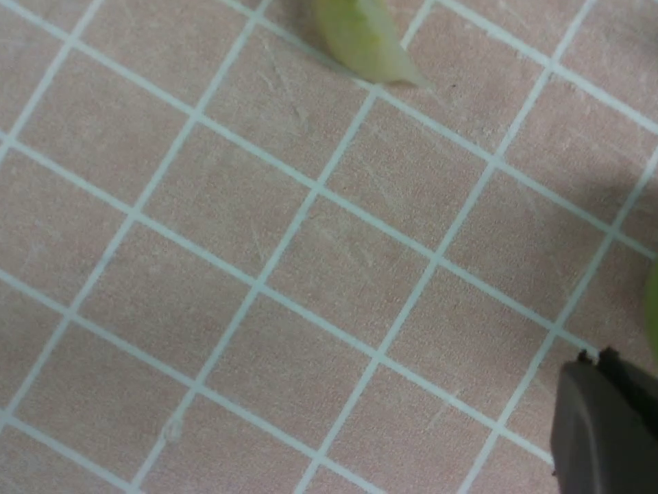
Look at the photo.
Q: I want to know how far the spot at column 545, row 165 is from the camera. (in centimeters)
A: ~22.2 centimetres
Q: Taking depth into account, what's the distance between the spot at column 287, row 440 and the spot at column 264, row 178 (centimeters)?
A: ~9.3 centimetres
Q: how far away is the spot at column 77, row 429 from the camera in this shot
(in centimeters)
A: ~21.6 centimetres
